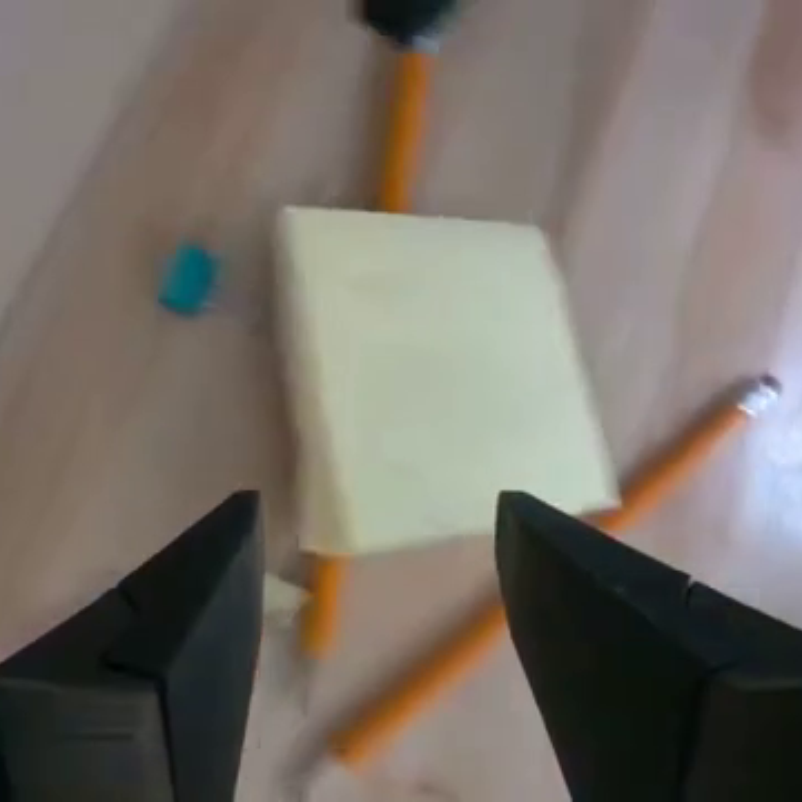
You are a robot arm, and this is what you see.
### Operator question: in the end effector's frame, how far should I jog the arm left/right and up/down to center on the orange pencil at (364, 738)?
0.1 in to the left, then 3.1 in down

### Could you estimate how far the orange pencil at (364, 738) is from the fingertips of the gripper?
Approximately 3.4 in

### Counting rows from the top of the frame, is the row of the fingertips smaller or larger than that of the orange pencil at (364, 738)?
Smaller

